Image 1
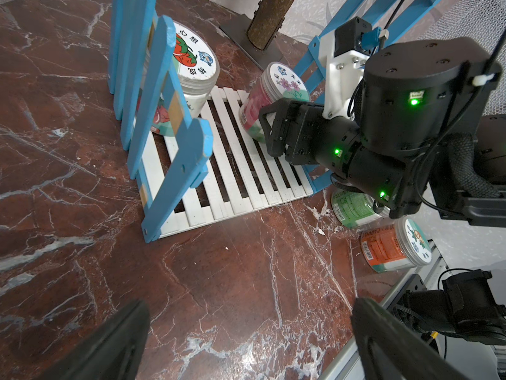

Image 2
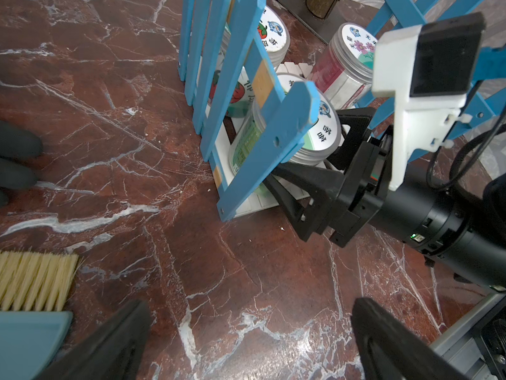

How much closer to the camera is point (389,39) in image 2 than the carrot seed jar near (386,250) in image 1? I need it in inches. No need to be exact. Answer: 11
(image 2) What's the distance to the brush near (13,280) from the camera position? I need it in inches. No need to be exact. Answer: 6
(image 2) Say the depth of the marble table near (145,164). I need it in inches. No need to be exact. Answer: 9
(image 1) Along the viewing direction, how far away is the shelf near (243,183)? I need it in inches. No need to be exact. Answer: 13
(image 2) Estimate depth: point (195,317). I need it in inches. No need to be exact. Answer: 8
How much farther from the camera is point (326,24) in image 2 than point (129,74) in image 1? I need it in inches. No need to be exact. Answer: 12
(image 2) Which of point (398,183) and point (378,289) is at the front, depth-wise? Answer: point (398,183)
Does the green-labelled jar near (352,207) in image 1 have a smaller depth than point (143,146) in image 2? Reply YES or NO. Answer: NO.
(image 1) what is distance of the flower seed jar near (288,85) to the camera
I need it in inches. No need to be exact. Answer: 12
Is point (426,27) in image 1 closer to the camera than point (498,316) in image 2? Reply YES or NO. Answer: NO.
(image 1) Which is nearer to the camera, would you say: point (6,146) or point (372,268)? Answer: point (6,146)
